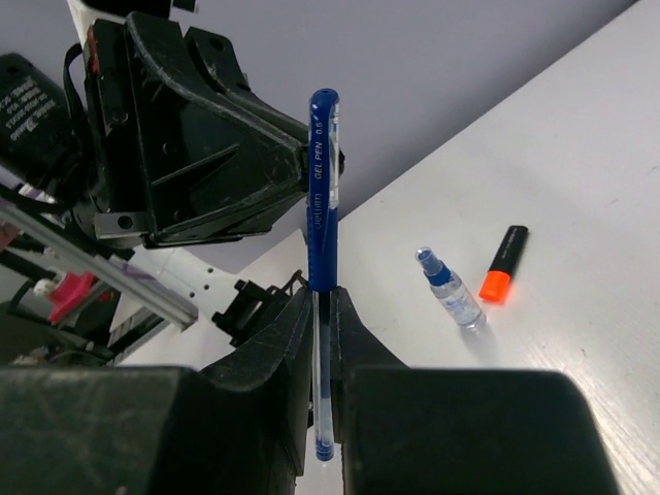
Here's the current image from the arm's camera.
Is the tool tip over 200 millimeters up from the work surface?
Yes
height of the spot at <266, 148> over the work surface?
353 millimeters
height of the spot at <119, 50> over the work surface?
402 millimeters
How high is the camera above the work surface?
397 millimeters
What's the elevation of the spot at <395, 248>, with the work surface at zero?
0 millimeters
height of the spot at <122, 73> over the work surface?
395 millimeters
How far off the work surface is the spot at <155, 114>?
376 millimeters
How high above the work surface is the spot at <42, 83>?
415 millimeters
